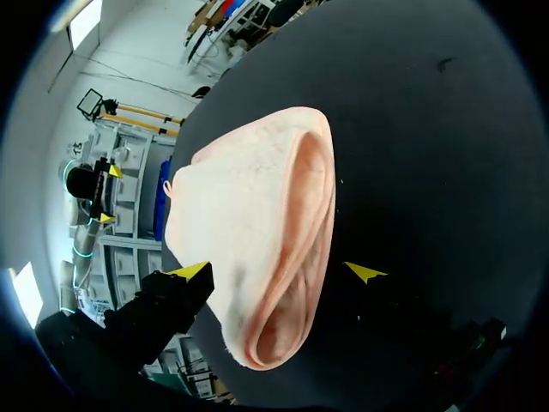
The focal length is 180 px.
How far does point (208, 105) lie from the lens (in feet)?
1.311

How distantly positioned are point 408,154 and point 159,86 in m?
2.718

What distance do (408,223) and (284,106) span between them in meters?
0.161

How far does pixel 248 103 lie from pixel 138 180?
82.96 inches

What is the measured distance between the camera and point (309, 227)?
11.3 centimetres

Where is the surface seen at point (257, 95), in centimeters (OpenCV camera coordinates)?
(-3.0, -15.2, 21.9)

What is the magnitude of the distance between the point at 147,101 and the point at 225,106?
230.2 centimetres

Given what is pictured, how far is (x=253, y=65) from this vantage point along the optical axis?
0.254m

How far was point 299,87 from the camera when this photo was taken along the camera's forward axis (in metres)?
0.158

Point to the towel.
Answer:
(256,215)

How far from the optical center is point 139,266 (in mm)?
1591

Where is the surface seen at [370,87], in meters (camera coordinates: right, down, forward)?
(0.068, -0.087, 0.102)

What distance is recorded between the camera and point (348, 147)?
4.52 inches

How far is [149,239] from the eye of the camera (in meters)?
1.665

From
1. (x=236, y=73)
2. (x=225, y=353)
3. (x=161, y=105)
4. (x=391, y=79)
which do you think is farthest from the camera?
(x=161, y=105)

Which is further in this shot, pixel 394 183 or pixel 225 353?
pixel 225 353

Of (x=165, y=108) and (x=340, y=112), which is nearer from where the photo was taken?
(x=340, y=112)

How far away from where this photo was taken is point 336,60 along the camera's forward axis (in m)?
0.125
